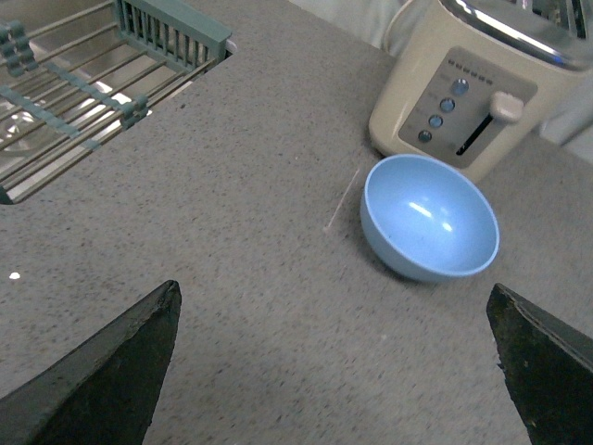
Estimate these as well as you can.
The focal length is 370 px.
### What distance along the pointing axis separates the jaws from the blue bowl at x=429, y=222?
267 mm

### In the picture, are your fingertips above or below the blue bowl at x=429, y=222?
below

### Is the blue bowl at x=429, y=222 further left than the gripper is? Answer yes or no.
no

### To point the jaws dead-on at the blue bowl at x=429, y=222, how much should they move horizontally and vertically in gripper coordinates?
134 mm right, then 123 mm down

